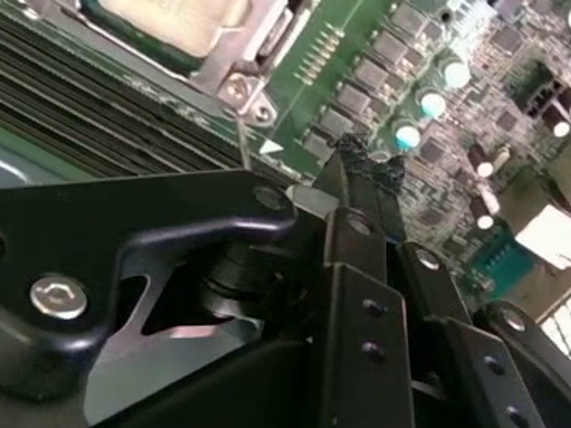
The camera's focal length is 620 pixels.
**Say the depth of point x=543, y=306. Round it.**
Roughly 8 in.

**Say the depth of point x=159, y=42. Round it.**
Roughly 8 in.

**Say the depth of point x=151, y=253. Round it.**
Roughly 4 in.

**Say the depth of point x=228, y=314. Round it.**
Roughly 4 in.

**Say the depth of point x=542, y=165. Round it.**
Roughly 9 in.

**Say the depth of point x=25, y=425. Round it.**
Roughly 3 in.

